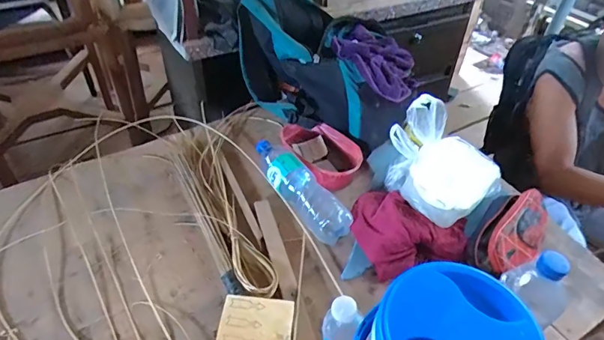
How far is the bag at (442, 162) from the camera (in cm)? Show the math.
Edges: (395, 124), (471, 213)
Actual size ~ 22.1 cm
Apparent size = sqrt((471 - 395)**2 + (213 - 124)**2) = 117 px
Focal length ~ 430 px
Distance = focal length * actual size / apparent size = 430 * 22.1 / 117 = 81.2 cm
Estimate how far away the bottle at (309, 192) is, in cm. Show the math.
Edges: (256, 144), (344, 236)
Actual size ~ 25.7 cm
Apparent size = sqrt((344 - 256)**2 + (236 - 144)**2) = 127 px
Distance = focal length * actual size / apparent size = 430 * 25.7 / 127 = 87.0 cm
